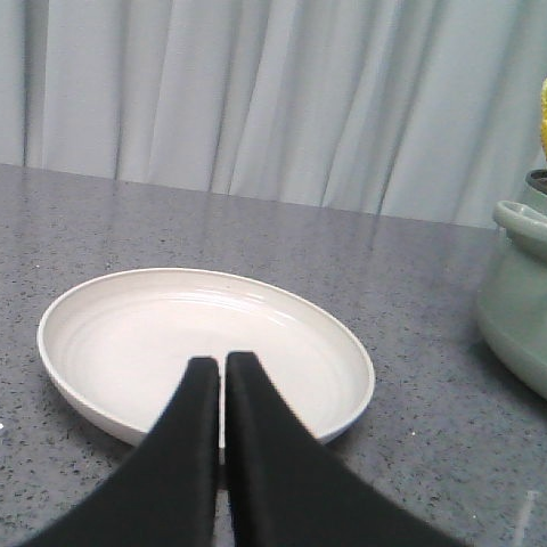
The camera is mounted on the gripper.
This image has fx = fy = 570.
Which way, right or left, should you tell someone standing in front of the camera and facing it to turn so the pot seen at 536,296 is straight ahead?
A. left
B. right
Answer: A
Drag the round white plate seen at 119,339 horizontally toward the nearest side edge of the frame. Which of its sides is at the back, left or right?
A. left
B. right
Answer: B
If a hook dragged the pot seen at 536,296 horizontally until it reached the nearer side edge of the picture, would it move left or right?
A. right
B. left
Answer: A
